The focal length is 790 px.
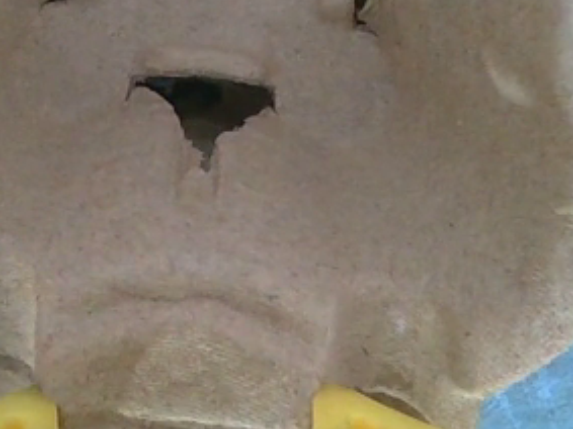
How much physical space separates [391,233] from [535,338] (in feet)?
0.064

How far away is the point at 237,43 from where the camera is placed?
0.375 feet

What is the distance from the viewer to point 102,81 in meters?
0.108

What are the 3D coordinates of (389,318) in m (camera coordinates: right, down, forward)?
(0.011, 0.012, 0.094)

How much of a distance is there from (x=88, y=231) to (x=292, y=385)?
0.029 m

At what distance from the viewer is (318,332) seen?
0.300ft

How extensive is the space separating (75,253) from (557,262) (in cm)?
5.2

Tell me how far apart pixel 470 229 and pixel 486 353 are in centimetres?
1.4

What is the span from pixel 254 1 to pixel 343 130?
0.93 inches

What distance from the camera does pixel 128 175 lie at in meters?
0.098

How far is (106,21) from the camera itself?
11.0cm

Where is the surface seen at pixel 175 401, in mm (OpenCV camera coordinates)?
(-12, 20, 85)

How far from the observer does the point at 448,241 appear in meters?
0.095

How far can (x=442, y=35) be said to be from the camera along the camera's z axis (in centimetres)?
10.0

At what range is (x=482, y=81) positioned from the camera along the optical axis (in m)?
0.094

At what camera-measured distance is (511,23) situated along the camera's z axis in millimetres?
89

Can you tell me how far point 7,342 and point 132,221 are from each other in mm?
20

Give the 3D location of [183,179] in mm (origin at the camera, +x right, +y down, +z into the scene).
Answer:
(-13, -4, 98)
